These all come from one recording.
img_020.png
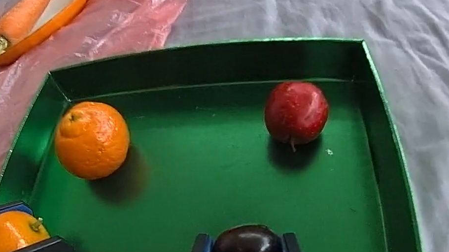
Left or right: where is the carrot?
left

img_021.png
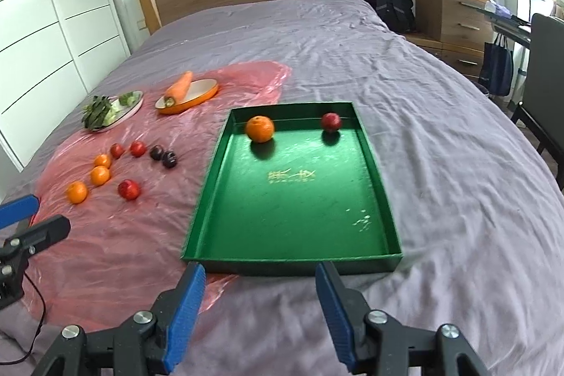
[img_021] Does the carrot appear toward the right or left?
left

